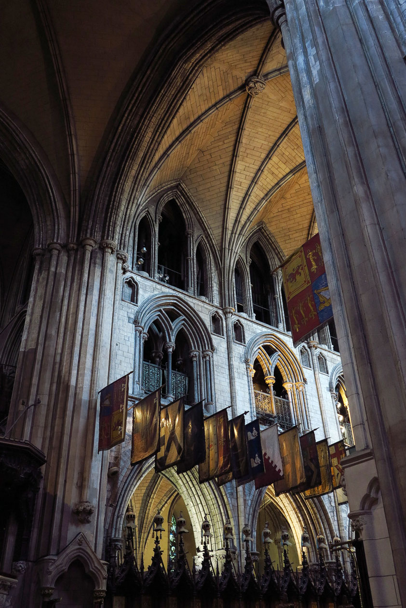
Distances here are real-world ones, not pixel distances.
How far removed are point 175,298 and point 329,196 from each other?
10.3 meters

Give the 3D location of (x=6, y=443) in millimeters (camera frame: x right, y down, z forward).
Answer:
(-3293, 2334, 9203)

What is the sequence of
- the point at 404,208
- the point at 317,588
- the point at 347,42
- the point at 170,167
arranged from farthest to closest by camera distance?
the point at 170,167
the point at 317,588
the point at 347,42
the point at 404,208

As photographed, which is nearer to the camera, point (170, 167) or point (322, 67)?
point (322, 67)

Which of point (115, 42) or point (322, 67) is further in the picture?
point (115, 42)

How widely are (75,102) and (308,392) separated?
11090 mm

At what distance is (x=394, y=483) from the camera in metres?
4.38

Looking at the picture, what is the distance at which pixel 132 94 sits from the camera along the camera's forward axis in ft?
49.6

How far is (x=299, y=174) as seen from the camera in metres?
19.2

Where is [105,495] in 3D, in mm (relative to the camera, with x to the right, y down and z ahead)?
(-1975, 3867, 11133)

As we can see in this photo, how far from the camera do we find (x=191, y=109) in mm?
16203

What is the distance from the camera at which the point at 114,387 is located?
11.4m

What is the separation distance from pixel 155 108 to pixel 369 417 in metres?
12.6

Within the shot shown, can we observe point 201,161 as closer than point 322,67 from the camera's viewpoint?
No

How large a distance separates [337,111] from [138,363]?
30.7 ft

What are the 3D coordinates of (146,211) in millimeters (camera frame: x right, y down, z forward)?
(-1773, -2930, 17375)

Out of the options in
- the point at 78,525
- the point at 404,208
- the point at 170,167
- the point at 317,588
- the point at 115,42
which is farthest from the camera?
the point at 170,167

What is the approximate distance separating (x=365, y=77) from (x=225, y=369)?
10719 millimetres

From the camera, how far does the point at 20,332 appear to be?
55.2 feet

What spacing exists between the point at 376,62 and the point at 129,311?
32.2ft

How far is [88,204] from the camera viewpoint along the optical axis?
1480 cm

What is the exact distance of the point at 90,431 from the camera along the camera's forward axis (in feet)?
37.7

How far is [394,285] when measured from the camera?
4949mm
